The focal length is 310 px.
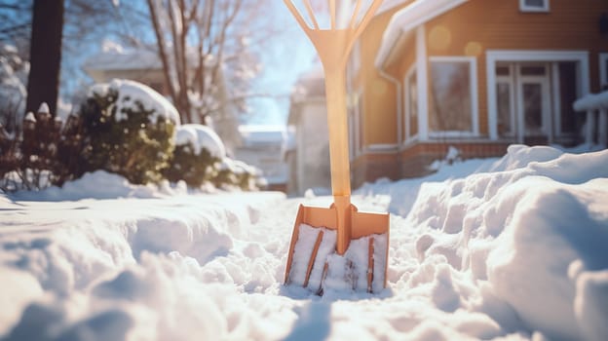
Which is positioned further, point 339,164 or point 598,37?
point 598,37

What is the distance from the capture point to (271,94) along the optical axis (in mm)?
14156

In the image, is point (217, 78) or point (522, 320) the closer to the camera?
point (522, 320)

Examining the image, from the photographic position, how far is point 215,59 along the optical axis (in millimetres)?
12570

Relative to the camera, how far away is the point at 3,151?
3221 millimetres

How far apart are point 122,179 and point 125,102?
1064mm

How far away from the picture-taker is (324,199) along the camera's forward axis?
6.77 m

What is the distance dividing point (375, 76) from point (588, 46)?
182 inches

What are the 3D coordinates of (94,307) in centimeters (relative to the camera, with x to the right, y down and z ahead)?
(-60, 39, 89)

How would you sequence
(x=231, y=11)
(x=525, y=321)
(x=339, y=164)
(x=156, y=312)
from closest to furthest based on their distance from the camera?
1. (x=156, y=312)
2. (x=525, y=321)
3. (x=339, y=164)
4. (x=231, y=11)

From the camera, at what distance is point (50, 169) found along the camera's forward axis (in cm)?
352

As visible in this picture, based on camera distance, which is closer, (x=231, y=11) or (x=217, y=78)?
(x=231, y=11)

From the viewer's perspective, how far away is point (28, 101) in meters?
4.54

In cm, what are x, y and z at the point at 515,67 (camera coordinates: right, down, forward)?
(490, -238, 724)

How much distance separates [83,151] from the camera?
3902mm

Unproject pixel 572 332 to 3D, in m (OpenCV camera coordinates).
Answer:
(0.82, 0.50, 0.96)

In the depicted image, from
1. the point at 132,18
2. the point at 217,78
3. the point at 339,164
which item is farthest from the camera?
the point at 217,78

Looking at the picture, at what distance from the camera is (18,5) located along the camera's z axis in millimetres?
6898

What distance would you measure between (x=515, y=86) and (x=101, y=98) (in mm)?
8258

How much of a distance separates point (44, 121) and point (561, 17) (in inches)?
370

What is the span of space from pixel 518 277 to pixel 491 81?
6.57 m

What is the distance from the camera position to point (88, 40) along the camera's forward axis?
8922mm

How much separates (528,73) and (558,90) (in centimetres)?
91
